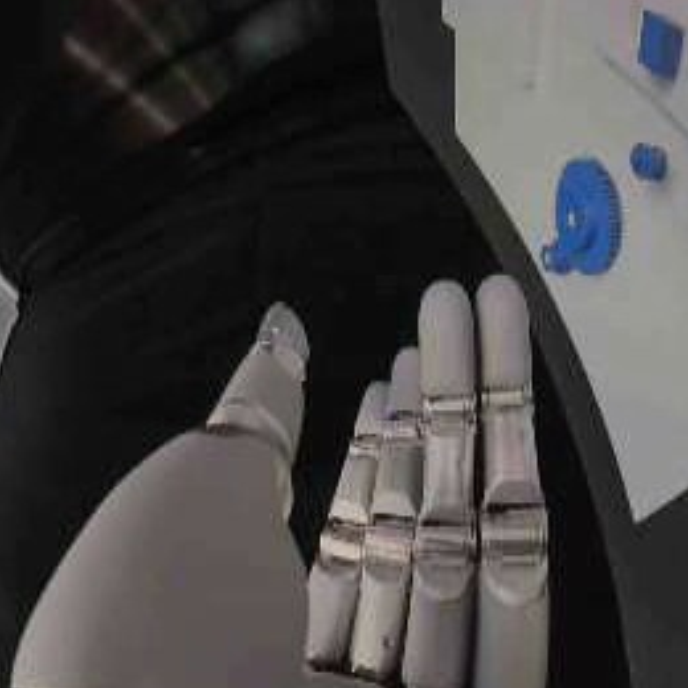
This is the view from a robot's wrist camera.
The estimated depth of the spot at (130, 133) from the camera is 113.2 centimetres.
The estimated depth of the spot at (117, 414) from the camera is 84.2 centimetres.
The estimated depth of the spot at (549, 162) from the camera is 24.3 centimetres.
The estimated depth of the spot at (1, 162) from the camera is 99.2 centimetres.
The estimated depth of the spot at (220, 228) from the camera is 109.1 centimetres.
